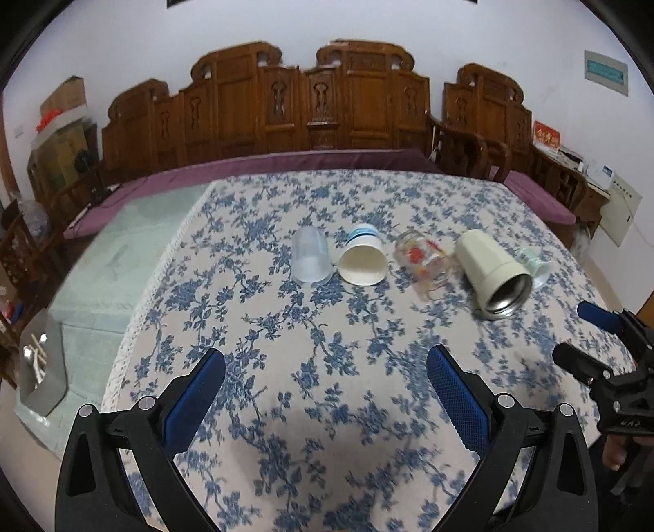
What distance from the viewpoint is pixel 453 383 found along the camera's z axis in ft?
0.283

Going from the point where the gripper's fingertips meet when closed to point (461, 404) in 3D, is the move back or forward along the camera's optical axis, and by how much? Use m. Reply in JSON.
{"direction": "back", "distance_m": 0.053}

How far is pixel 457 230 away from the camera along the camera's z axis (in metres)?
0.480

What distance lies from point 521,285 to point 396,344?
0.221m

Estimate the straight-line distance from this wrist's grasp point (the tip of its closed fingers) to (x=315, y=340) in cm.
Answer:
18.2

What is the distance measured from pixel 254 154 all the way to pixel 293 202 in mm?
890

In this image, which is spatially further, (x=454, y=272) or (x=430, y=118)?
(x=430, y=118)

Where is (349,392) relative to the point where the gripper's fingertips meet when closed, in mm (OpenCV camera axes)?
(25, 92, 128)

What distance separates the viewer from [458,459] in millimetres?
189

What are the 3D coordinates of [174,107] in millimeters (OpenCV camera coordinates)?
(-889, -1000, 1011)

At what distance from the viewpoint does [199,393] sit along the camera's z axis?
0.085 meters

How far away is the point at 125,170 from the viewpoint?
115.8 cm

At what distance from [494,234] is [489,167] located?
577 mm

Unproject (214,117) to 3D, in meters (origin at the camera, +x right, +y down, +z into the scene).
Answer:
(-0.622, -0.890, 1.086)

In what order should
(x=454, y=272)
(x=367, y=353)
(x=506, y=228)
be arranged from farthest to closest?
(x=506, y=228)
(x=454, y=272)
(x=367, y=353)

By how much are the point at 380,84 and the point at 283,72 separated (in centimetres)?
51.5

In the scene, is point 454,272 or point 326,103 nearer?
point 454,272

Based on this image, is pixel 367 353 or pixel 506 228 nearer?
pixel 367 353

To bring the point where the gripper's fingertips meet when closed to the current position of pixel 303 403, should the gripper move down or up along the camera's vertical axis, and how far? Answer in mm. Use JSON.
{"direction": "down", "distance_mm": 101}

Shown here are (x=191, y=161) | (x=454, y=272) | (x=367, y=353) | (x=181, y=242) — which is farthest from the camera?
(x=191, y=161)

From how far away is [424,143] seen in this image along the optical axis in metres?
1.187

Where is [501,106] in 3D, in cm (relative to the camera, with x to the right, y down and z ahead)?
(108.8, -106.9, 100.0)

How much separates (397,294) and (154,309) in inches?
15.16

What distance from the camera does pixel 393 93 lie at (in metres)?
1.047

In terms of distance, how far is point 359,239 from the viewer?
0.349 m

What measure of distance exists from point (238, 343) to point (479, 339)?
32.6 cm

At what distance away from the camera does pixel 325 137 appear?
46.61 inches
